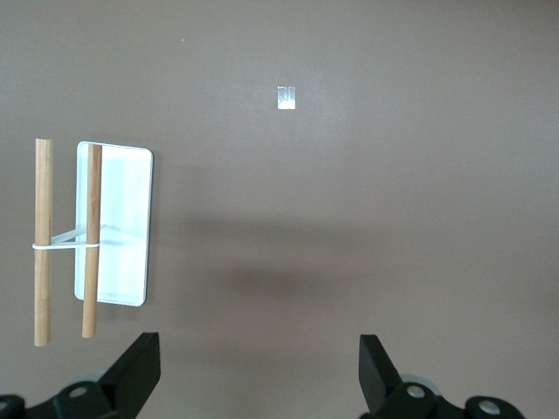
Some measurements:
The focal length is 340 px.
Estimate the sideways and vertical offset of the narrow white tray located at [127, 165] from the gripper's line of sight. Correction is 0.215 m left and 0.103 m up.
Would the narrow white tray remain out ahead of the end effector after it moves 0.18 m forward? yep
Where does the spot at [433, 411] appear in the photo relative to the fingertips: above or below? The spot at [433, 411] appears below the fingertips in the photo.
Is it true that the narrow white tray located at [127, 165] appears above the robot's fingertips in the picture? Yep.
